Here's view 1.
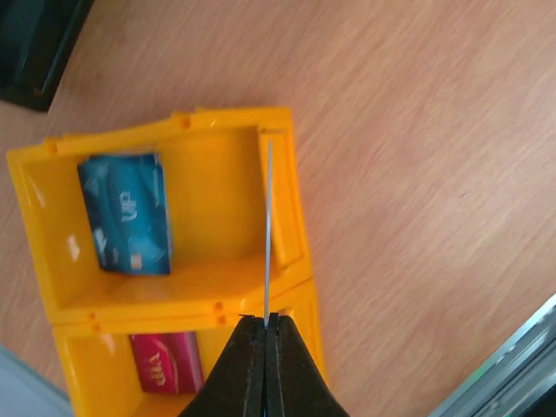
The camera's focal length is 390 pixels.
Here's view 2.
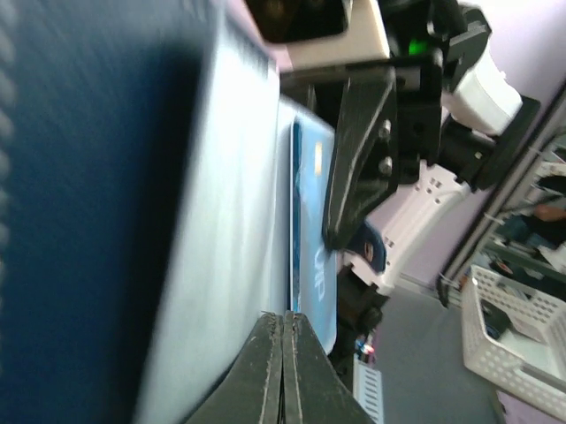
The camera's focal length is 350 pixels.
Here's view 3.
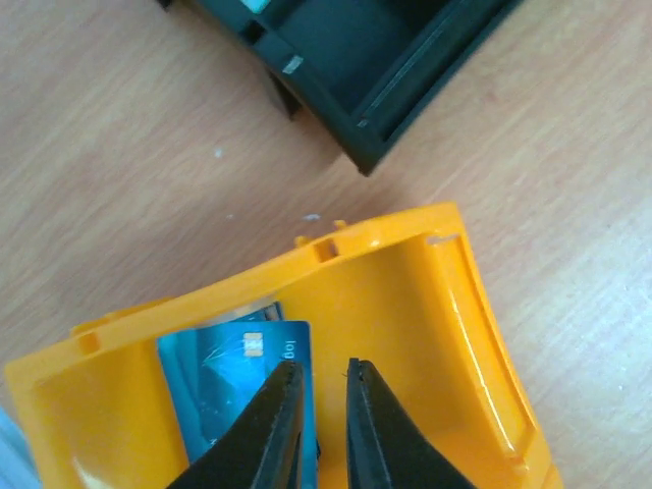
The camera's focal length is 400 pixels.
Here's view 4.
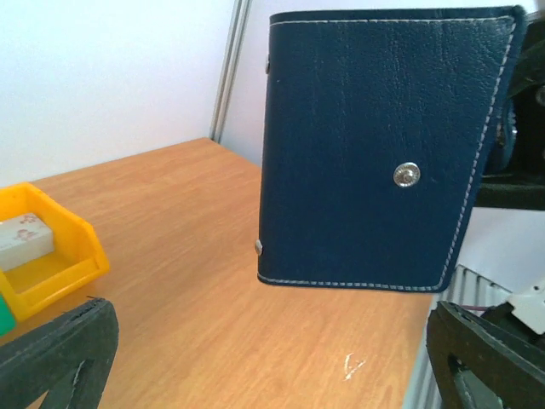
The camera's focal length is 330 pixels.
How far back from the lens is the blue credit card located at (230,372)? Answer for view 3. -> 18.4 centimetres
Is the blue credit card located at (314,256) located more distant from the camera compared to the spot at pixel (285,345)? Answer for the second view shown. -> Yes
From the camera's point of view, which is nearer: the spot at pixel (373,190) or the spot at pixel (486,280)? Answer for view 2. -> The spot at pixel (373,190)
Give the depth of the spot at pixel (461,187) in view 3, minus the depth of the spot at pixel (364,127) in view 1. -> -7.9 centimetres
